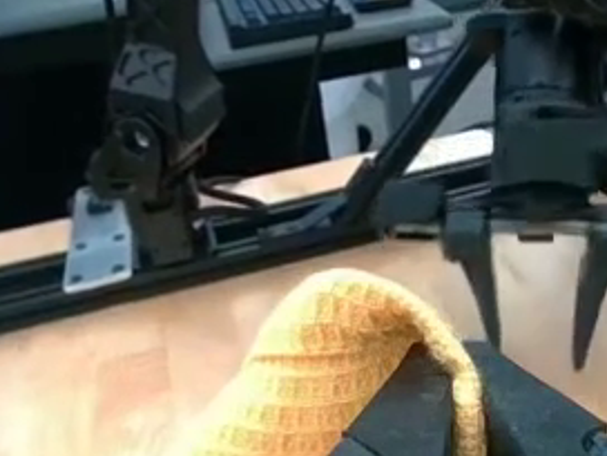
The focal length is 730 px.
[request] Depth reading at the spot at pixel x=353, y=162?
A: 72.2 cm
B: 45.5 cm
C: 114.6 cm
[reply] A
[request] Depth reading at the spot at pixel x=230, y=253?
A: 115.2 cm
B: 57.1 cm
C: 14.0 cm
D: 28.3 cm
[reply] B
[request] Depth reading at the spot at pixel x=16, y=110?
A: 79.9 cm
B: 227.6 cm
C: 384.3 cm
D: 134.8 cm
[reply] D
